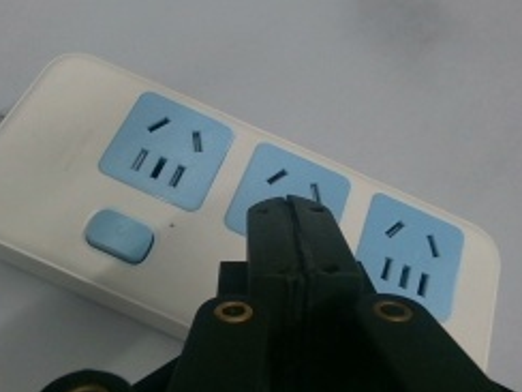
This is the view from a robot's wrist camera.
If you cut the picture in two and binned the half with the power strip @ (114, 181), which half, left or right, did you bin?
left
Dragging the power strip to the right in the image: toward the centre or away from the centre?
toward the centre
